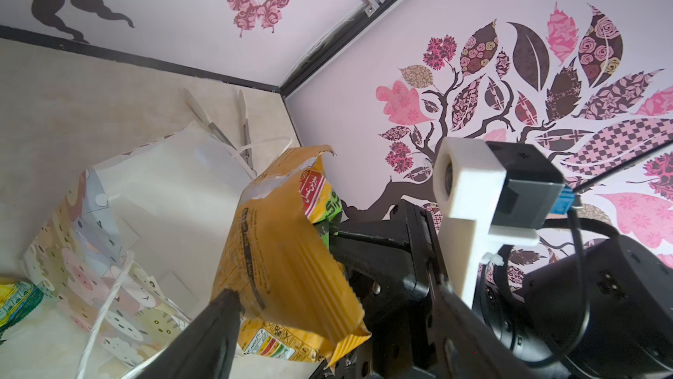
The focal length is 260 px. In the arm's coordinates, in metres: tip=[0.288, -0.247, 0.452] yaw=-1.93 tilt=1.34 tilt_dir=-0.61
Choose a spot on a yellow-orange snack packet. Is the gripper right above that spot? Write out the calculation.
Yellow-orange snack packet: at (281, 270)
Going straight down, the gripper lands at: (331, 305)
Error right in the picture ~ -0.017 m
Error up in the picture ~ 0.010 m
Picture right, in the arm's axes = (cos(yaw), sin(yaw)) = (cos(-1.93), sin(-1.93)) = (-0.352, -0.936)
Picture up, in the arm's axes = (-sin(yaw), cos(yaw)) = (0.936, -0.352)
Move = error right * picture right + error up * picture up = -0.017 * (-0.352, -0.936) + 0.010 * (0.936, -0.352) = (0.015, 0.012) m
Goal = tip + move = (0.288, -0.247) + (0.015, 0.012) = (0.303, -0.235) m
Distance to move = sqrt(0.015**2 + 0.012**2) = 0.019 m
Lined up (within 0.02 m)? 0.019 < 0.02, so yes
